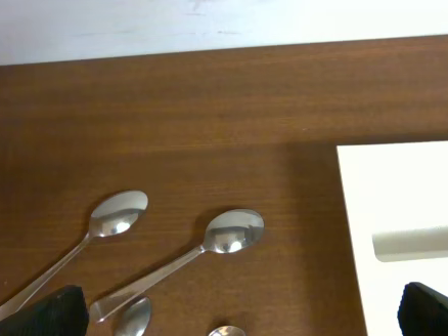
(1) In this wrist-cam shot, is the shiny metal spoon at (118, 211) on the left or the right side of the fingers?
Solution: left
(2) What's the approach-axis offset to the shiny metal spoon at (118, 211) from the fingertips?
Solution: roughly 0.225 m
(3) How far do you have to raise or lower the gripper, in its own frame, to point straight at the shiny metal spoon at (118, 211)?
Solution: down 0.103 m
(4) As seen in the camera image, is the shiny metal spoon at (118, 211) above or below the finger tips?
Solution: above
